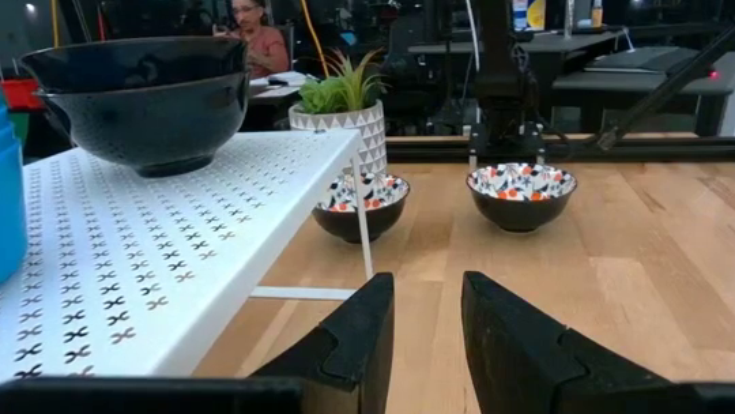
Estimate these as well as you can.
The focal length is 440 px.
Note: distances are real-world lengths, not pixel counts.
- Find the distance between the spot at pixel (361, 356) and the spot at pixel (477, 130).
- Roughly 74.5 centimeters.
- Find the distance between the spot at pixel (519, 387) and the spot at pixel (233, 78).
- Roughly 24.2 centimeters.
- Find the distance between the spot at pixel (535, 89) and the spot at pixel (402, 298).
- Roughly 42.5 centimeters.
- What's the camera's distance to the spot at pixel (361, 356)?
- About 6.3 centimeters.
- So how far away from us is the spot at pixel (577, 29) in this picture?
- 128.7 centimeters, roughly.
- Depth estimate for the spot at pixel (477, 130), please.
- Estimated at 76.6 centimeters.
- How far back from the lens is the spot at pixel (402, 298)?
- Its depth is about 39.3 centimeters.
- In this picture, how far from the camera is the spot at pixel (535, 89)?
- Its depth is about 64.9 centimeters.
